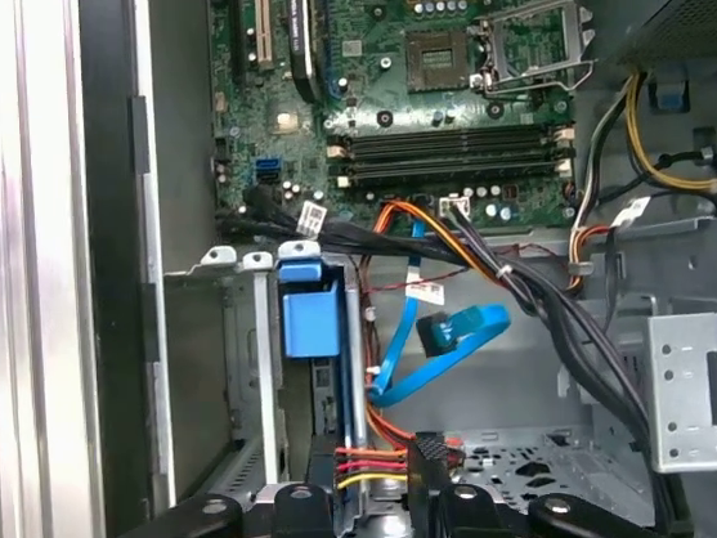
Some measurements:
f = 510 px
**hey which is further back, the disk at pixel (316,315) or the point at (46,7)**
The point at (46,7).

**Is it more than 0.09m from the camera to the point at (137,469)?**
Yes.

